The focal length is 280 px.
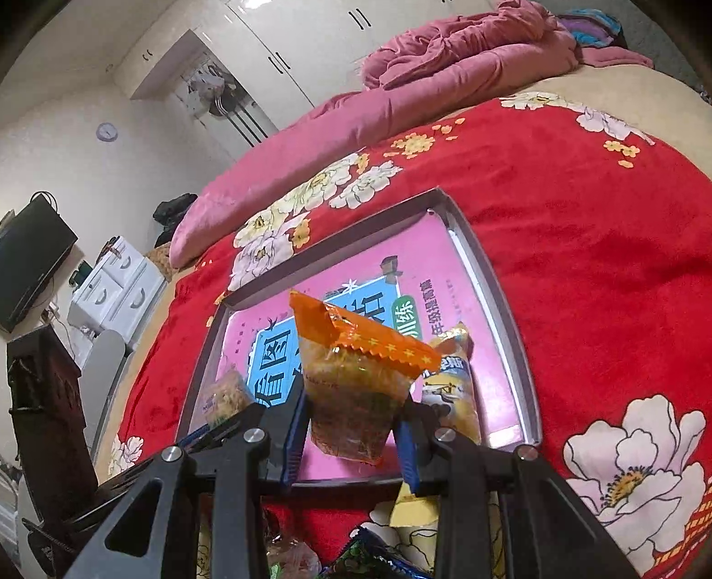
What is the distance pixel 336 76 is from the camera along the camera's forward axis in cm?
191.1

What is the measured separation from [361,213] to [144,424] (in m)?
0.46

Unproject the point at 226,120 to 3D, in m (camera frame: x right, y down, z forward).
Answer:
(-1.482, -2.010, 2.571)

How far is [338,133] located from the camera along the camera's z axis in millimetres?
538

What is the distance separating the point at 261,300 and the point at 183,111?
3552mm

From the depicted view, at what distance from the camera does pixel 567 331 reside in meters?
0.13

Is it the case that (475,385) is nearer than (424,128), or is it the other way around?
(475,385)

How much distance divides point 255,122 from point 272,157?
2790mm

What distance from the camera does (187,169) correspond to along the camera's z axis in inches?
91.67

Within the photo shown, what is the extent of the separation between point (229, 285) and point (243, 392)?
0.29m

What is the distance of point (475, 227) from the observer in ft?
0.73

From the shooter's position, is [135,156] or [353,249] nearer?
[353,249]

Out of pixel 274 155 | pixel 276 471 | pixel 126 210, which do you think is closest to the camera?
pixel 276 471

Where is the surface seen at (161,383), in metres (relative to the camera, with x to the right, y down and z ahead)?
(-0.316, 0.147, 0.355)

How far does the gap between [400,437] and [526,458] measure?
0.144 feet

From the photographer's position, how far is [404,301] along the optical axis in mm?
215

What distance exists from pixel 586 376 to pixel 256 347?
29.4cm

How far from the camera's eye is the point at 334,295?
10.50 inches

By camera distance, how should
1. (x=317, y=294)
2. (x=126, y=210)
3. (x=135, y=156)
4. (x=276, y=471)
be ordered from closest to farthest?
1. (x=276, y=471)
2. (x=317, y=294)
3. (x=126, y=210)
4. (x=135, y=156)

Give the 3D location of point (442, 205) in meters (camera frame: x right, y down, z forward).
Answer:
(0.080, -0.079, 0.244)

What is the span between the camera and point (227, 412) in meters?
0.15

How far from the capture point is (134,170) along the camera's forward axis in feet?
5.69
